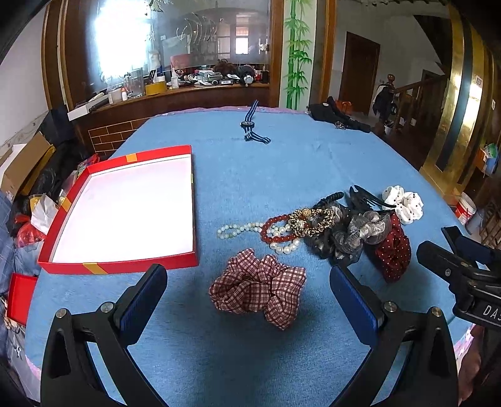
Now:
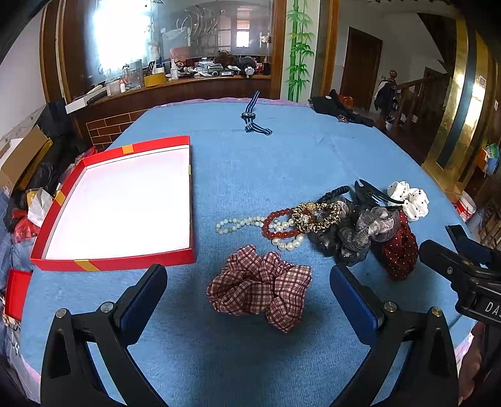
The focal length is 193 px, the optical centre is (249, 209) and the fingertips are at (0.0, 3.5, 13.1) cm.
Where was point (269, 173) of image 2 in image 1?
[268, 181]
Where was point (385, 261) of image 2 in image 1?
[378, 262]
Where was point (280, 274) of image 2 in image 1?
[276, 275]
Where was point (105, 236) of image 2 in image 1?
[112, 241]
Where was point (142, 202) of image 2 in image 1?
[146, 208]
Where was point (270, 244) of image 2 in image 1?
[268, 247]
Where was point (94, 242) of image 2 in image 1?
[101, 246]
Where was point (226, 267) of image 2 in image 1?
[227, 269]
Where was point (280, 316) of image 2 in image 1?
[277, 314]
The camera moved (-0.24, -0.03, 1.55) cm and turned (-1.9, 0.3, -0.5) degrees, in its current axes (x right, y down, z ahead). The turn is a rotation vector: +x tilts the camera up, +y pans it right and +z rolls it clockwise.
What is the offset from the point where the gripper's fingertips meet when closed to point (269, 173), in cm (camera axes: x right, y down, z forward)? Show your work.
In image 1: (268, 181)
Lens distortion: small
With the camera's turn undone = (268, 181) rotated by (1.9, -0.3, 0.5) degrees = (267, 175)
Parallax in x = 267 - 269 = -2 px, too small to triangulate
Depth by eye ≈ 31.9 cm
Right of the camera ≈ 3.5 cm
Down from the camera ≈ -6.0 cm
Offset = (right, down, depth) - fingertips = (3.5, -6.0, 31.9) - (0.0, 3.5, 13.1) = (3.5, -9.5, 18.8) cm
Between the fingers? no
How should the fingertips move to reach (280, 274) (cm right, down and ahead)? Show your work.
In image 1: (276, 275)
Lens distortion: small
With the camera's turn undone = (276, 275) rotated by (1.9, -0.3, 0.5) degrees = (274, 268)
Parallax in x = 274 - 280 = -6 px, too small to triangulate
Depth by eye ≈ 16.3 cm
Right of the camera ≈ 2.8 cm
Down from the camera ≈ 5.8 cm
Offset = (right, down, depth) - fingertips = (2.8, 5.8, 16.3) - (0.0, 3.5, 13.1) = (2.8, 2.3, 3.2) cm
Between the fingers? no
